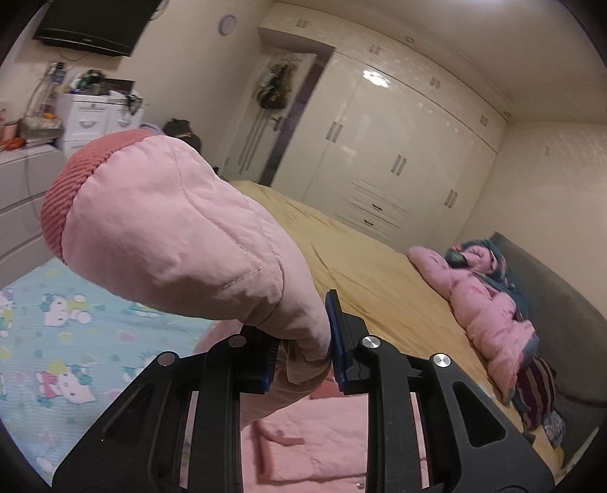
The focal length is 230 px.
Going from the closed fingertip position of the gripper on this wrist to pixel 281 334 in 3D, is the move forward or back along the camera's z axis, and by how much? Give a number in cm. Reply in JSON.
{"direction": "back", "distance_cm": 5.8}

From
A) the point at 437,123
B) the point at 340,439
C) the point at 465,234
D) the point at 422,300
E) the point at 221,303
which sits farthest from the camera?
the point at 465,234

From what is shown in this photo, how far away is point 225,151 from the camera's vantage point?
118.60 inches

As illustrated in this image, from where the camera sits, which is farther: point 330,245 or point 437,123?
point 437,123

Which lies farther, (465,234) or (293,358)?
(465,234)

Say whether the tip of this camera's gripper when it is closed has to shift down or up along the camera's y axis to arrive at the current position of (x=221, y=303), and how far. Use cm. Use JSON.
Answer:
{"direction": "up", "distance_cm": 1.8}

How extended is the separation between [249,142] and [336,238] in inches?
86.14

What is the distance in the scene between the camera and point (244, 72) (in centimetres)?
233.7

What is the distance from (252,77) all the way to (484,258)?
3336 millimetres

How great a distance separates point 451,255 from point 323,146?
170.8cm

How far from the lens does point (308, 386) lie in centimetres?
9.1

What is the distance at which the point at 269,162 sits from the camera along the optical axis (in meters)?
2.656

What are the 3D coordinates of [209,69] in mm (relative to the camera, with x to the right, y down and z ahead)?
(-934, -1727, 1729)

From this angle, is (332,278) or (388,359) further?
(332,278)

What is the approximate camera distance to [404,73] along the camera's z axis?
6.377 ft

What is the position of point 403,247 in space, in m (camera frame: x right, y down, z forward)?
(1.224, 0.065, 2.690)

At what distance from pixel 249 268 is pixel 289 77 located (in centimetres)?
305.2

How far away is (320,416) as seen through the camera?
0.971ft

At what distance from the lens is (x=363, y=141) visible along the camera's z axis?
91.18 inches

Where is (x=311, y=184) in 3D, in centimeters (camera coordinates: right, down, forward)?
(8.9, -64.2, 255.0)

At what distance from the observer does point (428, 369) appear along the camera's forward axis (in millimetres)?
61

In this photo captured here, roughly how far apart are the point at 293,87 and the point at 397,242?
225.0 cm

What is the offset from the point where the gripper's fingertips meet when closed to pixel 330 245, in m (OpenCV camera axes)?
(0.139, -0.016, 1.070)

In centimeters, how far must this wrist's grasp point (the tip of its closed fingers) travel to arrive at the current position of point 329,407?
31.0

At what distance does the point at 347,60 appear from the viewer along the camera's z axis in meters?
1.981

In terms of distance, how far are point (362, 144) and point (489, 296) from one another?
196.2 centimetres

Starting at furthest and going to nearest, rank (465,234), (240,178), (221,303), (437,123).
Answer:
(240,178), (465,234), (437,123), (221,303)
